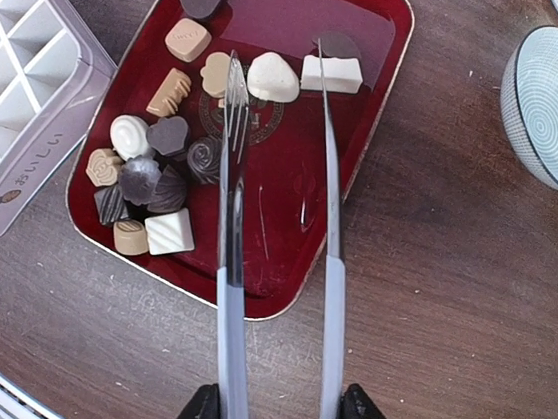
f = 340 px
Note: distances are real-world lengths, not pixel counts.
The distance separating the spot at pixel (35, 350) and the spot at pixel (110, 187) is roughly 0.169m.
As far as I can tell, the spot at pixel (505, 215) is 0.208m from the camera.
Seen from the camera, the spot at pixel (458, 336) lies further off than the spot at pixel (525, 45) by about 0.059m.
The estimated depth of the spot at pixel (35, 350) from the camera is 0.220m.
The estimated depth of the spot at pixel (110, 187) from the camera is 0.197m.
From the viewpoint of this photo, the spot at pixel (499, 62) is 0.207m away.
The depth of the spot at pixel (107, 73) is 0.190m.
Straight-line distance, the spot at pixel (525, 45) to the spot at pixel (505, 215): 0.119m.
